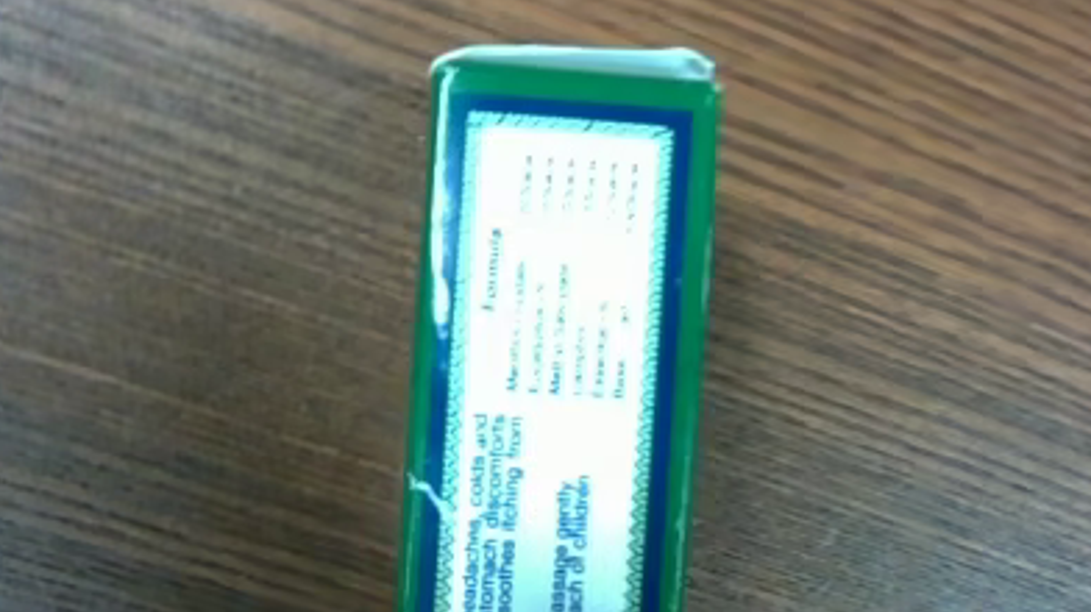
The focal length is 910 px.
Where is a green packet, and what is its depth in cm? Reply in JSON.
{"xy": [566, 265], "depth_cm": 7.8}
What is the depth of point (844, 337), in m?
0.118
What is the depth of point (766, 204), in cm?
11.7
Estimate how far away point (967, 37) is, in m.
0.122
